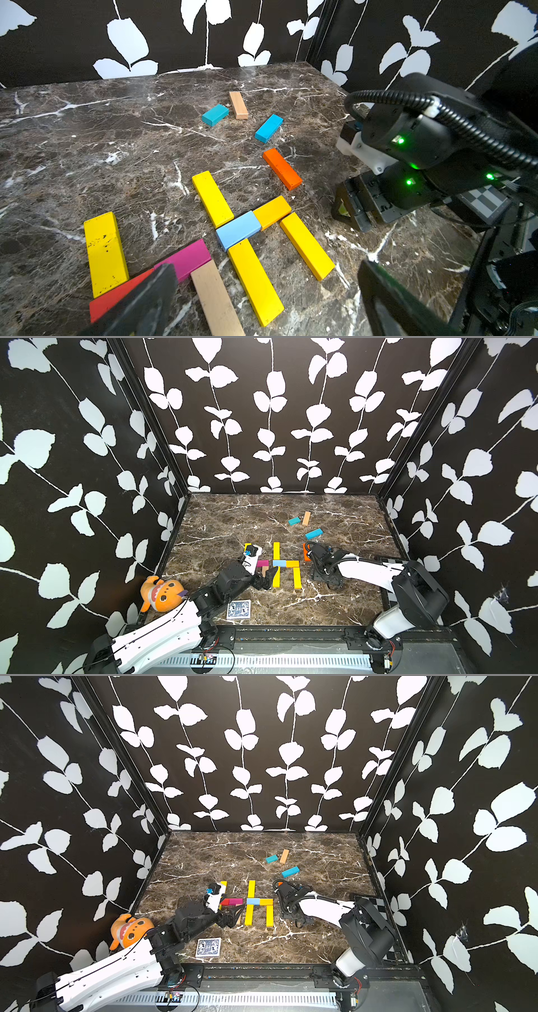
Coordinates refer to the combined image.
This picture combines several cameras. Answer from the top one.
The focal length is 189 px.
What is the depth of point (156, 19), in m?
0.460
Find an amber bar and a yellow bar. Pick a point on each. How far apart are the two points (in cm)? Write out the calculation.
Amber bar: pixel (272, 212), depth ≈ 29.9 cm
Yellow bar: pixel (105, 253), depth ≈ 21.9 cm
Gap in the image plane ≈ 19.9 cm
Depth gap = 29.9 - 21.9 = 8.0 cm
Total distance = √(gap in the image plane² + depth gap²) = √(19.9² + 8.0²) = 21.4 cm
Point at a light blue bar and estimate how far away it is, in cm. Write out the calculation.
Pixel: (238, 229)
Opposite edges: (219, 241), (256, 218)
Size in the image = √((256 - 219)² + (241 - 218)²) = 44 px
Physical size ≈ 6.0 cm
Depth = focal length × physical size / size in the image = 189 × 6.0 / 44 = 25.8 cm
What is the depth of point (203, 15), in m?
0.508
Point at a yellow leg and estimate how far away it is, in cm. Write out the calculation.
Pixel: (307, 245)
Opposite edges: (298, 252), (316, 240)
Size in the image = √((316 - 298)² + (252 - 240)²) = 22 px
Physical size ≈ 3.3 cm
Depth = focal length × physical size / size in the image = 189 × 3.3 / 22 = 28.3 cm
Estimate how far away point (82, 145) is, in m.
0.316
